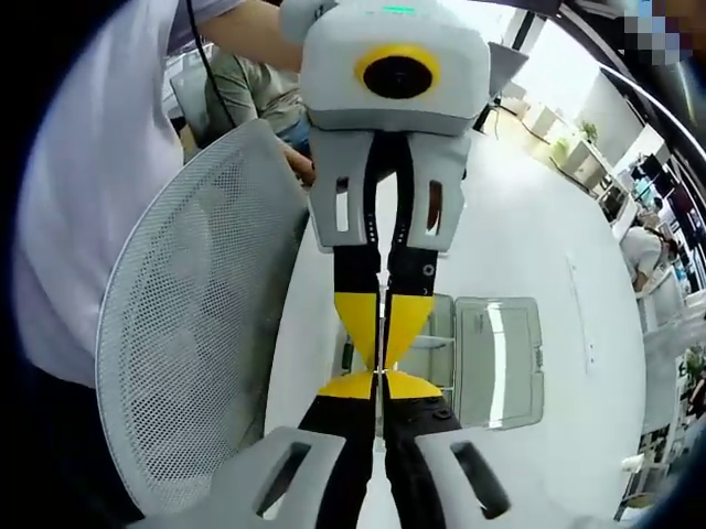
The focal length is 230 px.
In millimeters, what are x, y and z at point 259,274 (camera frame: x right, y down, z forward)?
(-137, 8, 265)

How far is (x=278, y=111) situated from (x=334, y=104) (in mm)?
824

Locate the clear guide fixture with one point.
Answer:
[496,358]

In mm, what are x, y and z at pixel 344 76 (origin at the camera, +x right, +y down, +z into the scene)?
(-10, -70, 63)

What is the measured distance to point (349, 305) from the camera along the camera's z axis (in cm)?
11.2

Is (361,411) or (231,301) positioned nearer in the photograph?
(361,411)

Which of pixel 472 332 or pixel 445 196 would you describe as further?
pixel 472 332

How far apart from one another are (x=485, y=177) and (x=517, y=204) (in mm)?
102

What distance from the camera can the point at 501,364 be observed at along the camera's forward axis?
0.226 metres

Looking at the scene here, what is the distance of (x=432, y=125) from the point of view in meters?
0.090

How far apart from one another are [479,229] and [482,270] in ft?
0.287

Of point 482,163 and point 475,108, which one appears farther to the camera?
point 482,163

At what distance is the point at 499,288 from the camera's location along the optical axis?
34.0 cm

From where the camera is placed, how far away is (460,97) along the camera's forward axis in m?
0.066

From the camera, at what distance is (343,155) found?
0.341ft

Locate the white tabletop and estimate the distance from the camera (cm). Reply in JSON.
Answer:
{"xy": [531, 252], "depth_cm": 39.9}

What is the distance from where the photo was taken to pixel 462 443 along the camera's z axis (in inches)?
1.92

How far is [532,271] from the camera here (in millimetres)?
375

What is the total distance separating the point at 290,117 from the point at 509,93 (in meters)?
2.013
